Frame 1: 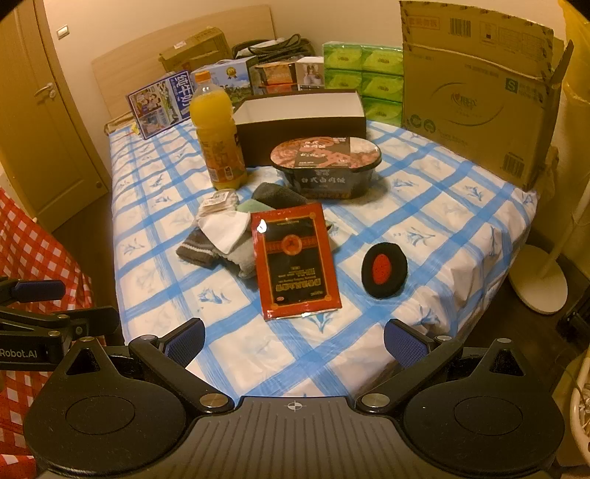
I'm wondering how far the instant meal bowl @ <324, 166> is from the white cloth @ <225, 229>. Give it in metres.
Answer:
0.203
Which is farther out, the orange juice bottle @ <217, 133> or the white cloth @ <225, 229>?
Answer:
orange juice bottle
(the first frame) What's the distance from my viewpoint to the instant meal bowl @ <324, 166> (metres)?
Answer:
0.465
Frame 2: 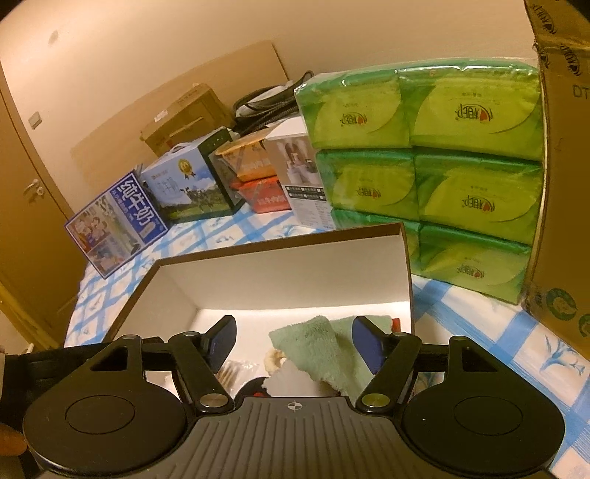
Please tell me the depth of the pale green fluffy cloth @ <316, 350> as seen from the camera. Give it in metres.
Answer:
0.220
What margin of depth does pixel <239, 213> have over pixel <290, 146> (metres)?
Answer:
0.296
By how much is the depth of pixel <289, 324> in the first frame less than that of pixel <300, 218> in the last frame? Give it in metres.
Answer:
0.144
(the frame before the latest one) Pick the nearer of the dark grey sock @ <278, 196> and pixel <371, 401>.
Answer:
pixel <371, 401>
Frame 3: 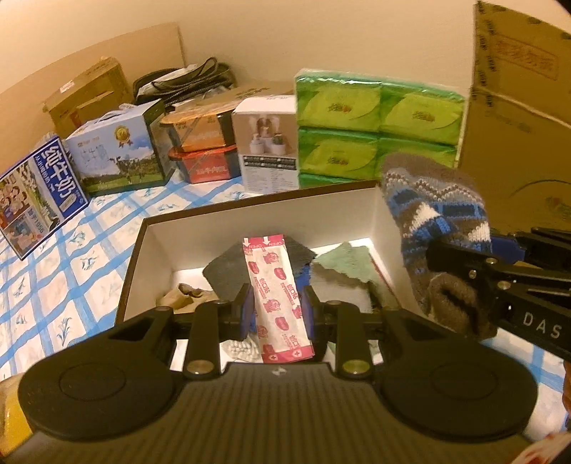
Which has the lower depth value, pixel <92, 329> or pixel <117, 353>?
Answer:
pixel <117, 353>
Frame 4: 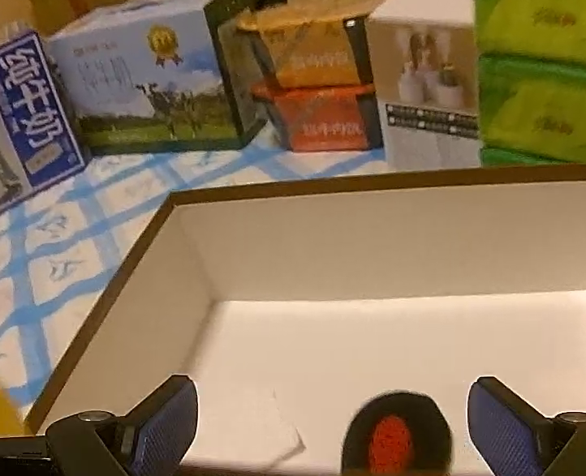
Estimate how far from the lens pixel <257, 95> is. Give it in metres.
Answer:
0.738
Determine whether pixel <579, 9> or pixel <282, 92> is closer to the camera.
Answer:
pixel <579, 9>
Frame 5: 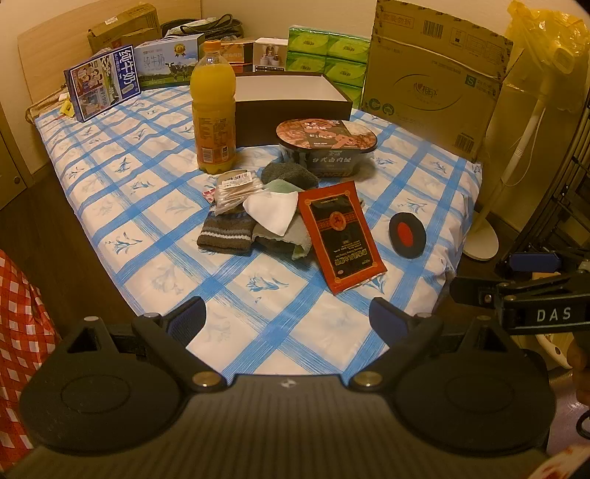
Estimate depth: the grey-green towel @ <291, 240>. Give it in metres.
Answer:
0.386
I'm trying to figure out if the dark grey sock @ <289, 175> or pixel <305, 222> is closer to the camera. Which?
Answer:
pixel <305, 222>
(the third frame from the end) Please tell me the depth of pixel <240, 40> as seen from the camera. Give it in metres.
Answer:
1.067
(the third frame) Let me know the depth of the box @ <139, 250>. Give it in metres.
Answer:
0.310
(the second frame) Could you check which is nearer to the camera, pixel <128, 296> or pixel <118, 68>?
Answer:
pixel <128, 296>
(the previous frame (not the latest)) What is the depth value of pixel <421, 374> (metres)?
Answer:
0.425
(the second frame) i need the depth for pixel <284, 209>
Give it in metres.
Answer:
0.603
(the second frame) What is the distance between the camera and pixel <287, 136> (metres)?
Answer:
0.390
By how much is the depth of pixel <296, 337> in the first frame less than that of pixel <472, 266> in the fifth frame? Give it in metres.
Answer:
0.671
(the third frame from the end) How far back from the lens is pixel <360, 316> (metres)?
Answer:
0.092
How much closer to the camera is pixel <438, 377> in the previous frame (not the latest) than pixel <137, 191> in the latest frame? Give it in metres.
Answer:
0.091
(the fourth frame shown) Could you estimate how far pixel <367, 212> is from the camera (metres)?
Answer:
0.449
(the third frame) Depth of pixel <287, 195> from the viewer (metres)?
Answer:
0.361
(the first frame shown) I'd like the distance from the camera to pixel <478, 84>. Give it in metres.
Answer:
0.426
